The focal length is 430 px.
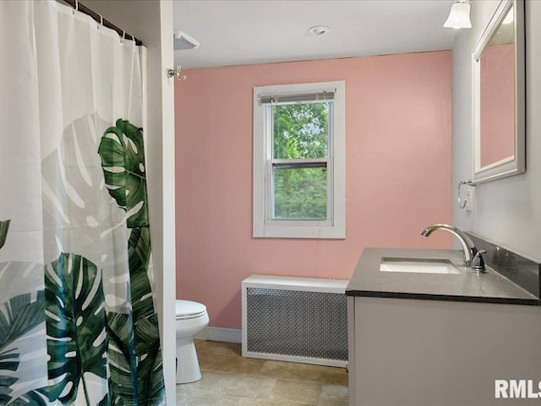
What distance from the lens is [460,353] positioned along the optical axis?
1.24m

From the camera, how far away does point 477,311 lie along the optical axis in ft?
4.07

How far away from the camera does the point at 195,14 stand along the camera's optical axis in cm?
254

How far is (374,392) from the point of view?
4.20ft

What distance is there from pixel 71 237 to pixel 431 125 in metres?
2.58

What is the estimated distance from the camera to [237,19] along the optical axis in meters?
2.60

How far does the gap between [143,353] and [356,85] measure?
2.42 metres

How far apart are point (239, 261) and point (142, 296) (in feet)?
5.97

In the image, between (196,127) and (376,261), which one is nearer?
(376,261)

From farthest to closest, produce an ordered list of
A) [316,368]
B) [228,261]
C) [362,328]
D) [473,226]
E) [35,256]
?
[228,261] > [316,368] > [473,226] > [362,328] > [35,256]

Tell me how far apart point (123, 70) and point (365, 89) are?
2.06 meters

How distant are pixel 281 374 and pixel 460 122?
197 cm

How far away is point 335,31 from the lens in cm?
280

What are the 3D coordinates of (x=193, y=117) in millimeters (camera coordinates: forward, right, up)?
(3536, -633, 703)

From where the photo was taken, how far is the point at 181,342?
2.68 meters

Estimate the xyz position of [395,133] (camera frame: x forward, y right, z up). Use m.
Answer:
(3.17, 0.91, 0.51)

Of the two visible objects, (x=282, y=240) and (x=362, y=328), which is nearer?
(x=362, y=328)

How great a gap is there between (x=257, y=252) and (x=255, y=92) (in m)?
1.26

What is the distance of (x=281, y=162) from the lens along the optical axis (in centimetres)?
340

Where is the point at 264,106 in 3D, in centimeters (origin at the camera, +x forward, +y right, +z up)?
(338, -5, 75)

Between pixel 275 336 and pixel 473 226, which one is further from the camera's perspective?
pixel 275 336

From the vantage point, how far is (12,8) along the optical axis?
1.09 meters

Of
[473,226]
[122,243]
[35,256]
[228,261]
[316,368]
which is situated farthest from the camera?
[228,261]
